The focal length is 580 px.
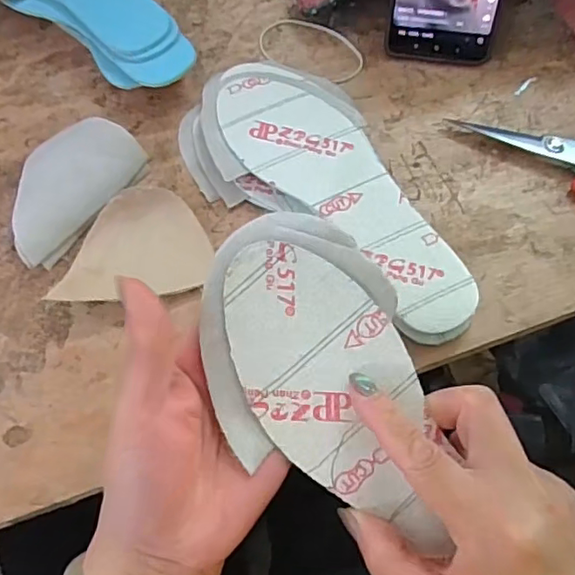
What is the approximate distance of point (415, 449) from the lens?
23.8 centimetres

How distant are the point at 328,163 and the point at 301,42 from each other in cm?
13.9

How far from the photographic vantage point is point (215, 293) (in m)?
0.255

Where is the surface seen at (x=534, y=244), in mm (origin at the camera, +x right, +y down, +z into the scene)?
(157, -27, 366)

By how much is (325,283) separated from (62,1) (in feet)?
1.115

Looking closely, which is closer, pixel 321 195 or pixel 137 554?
pixel 137 554

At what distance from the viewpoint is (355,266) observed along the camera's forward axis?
260 mm

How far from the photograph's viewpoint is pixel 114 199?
380 mm

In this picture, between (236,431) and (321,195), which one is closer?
(236,431)

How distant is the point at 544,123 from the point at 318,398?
0.274 m

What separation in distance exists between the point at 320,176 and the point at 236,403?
17.5 centimetres

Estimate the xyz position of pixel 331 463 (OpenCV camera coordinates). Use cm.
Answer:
(2.0, 8.1, 26.5)

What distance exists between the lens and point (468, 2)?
404mm

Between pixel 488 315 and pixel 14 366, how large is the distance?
291 mm

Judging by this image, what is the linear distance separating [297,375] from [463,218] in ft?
0.593

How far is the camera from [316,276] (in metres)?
0.259

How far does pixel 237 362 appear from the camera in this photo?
0.846 feet

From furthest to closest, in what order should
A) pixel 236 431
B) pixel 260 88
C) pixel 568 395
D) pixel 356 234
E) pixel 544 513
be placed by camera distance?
pixel 568 395
pixel 260 88
pixel 356 234
pixel 236 431
pixel 544 513

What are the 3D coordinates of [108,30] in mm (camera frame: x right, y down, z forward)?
(-132, -190, 427)

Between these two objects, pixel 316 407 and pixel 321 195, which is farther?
pixel 321 195

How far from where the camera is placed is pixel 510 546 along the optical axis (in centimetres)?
21.5

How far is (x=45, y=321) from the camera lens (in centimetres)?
36.6

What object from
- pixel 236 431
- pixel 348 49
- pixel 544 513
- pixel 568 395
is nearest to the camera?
pixel 544 513
